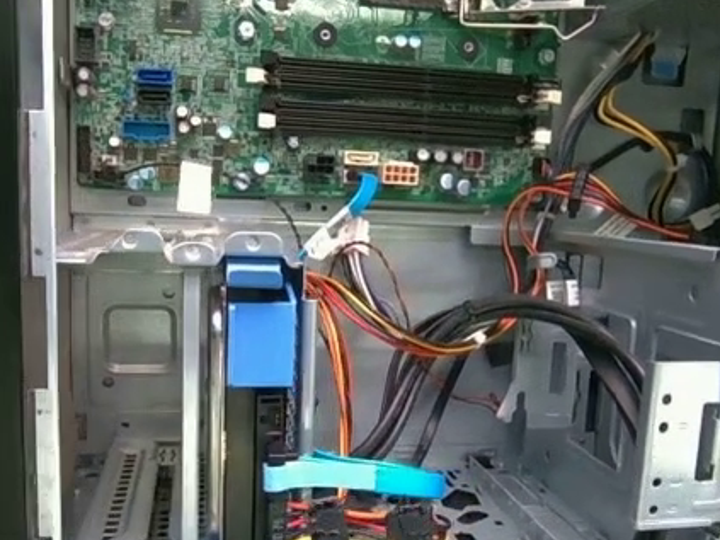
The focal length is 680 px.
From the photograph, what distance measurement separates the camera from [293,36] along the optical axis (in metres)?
0.340

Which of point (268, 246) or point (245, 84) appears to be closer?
point (268, 246)

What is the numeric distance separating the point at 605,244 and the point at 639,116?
0.120 metres

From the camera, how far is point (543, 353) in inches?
13.49

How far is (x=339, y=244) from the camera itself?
35.3 centimetres

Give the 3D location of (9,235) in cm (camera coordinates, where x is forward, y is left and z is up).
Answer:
(17.3, 9.4, 0.9)

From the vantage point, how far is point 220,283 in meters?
0.211

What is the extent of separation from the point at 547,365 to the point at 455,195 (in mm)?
101

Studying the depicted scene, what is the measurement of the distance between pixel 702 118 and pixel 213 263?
0.330 meters

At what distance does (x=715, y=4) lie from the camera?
1.036 ft

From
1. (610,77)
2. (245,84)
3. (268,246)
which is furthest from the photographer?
(610,77)

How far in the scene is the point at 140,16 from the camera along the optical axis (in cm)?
32.3

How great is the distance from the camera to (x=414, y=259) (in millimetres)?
378

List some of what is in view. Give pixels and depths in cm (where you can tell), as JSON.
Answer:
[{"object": "green motherboard", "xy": [281, 60], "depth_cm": 33.4}, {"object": "flat blue cable", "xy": [351, 472]}, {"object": "disk", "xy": [257, 385], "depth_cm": 21.0}]

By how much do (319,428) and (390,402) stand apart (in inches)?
2.66

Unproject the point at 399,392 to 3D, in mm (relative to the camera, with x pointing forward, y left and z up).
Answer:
(323, -18, -59)

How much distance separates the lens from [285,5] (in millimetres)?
335

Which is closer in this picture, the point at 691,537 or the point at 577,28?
the point at 691,537
